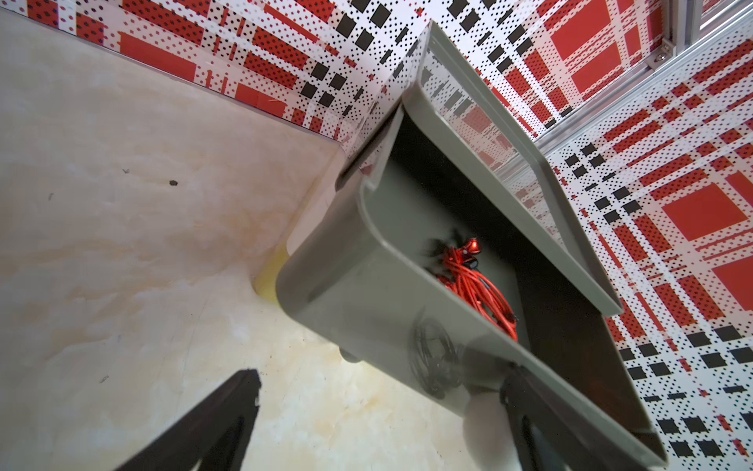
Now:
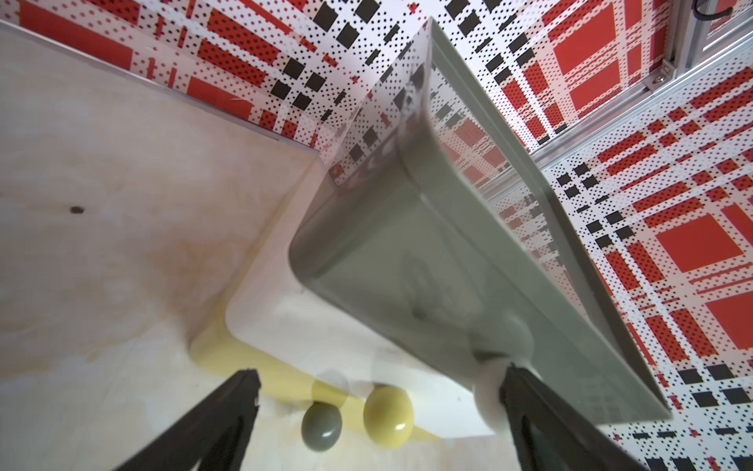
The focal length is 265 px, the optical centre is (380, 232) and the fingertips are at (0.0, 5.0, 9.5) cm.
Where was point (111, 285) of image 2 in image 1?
[199, 236]
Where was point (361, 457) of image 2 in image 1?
[385, 382]
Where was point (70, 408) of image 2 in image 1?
[184, 314]
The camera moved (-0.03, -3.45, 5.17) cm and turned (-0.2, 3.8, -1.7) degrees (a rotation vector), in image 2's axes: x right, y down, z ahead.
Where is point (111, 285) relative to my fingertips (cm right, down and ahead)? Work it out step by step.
Match in image 1: (199, 236)
Lens distortion: small
With the camera's turn undone = (199, 236) rotated by (0.2, -3.8, 1.7) degrees = (172, 229)
Shift in x = 172 - 111 = 61 px
Pixels from centre = 172 - 380 = -208 px
Depth = (focal length · move right - pixels from centre · move ahead) / shift = (265 · (-0.03) - (-208) · 5.17) / 61 = (-7.95 - (-1075.36)) / 61 = 1067.41 / 61 = 17.5 cm
Right of the camera ≈ -17.9 cm
Down from the camera ≈ 3.3 cm
Offset = (right, down, depth) - fingertips = (-17.9, 3.3, 17.5) - (0.0, 5.0, 9.5) = (-17.9, -1.7, 8.0) cm
Is that point where the fingertips would close? no
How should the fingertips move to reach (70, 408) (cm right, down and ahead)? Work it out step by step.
Match in image 1: (184, 314)
Lens distortion: small
With the camera's turn undone = (184, 314) rotated by (0.2, -3.8, 1.7) degrees = (153, 311)
Shift in y = 311 - 408 = -97 px
Pixels from centre = 311 - 232 = 79 px
Depth = (focal length · move down - pixels from centre · move ahead) / shift = (265 · (-3.45) - 79 · 5.17) / (-97) = (-914.25 - 408.43) / (-97) = -1322.68 / (-97) = 13.6 cm
Right of the camera ≈ -16.0 cm
Down from the camera ≈ 8.5 cm
Offset = (right, down, depth) - fingertips = (-16.0, 8.5, 13.6) - (0.0, 5.0, 9.5) = (-16.0, 3.5, 4.1) cm
Is that point where the fingertips would close? no
